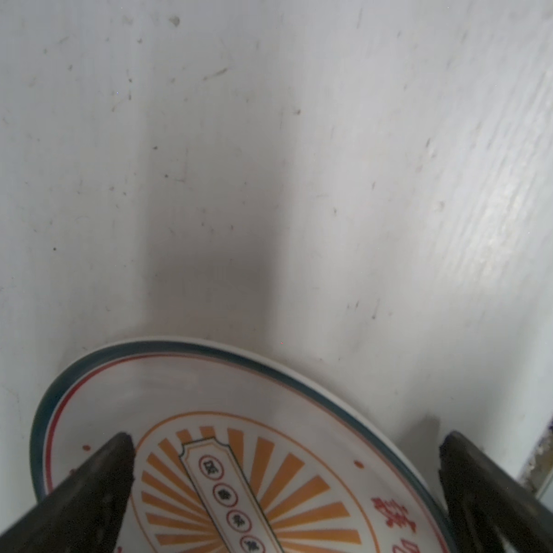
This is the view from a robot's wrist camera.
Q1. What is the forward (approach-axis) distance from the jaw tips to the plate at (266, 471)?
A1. I'd say 1.1 cm.

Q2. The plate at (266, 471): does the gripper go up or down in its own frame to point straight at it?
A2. Go down.

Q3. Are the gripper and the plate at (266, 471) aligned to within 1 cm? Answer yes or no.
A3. No

